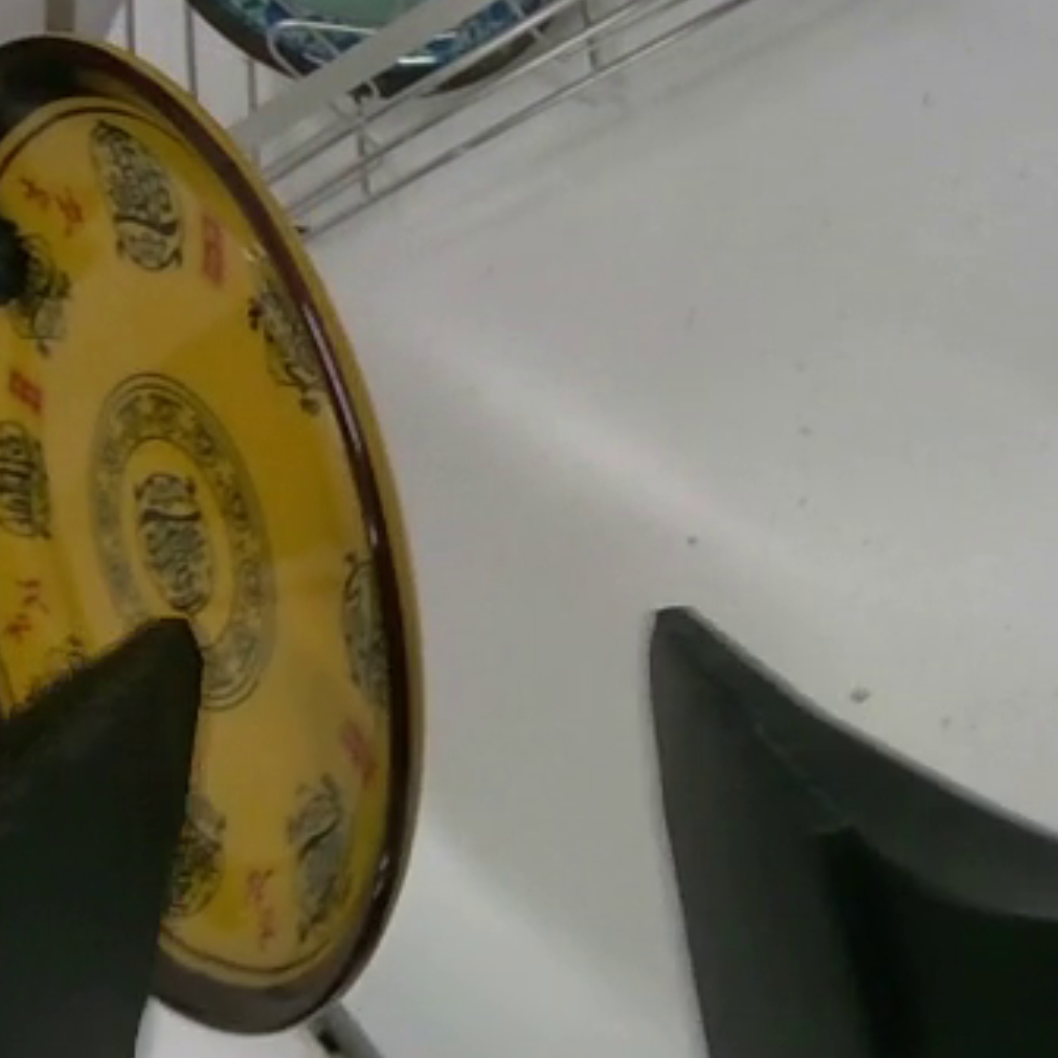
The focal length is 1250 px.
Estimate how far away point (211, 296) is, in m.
0.176
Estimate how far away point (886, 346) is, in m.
0.354
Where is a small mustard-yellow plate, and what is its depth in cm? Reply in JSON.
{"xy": [142, 437], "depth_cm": 19.9}
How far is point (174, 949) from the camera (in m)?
0.195
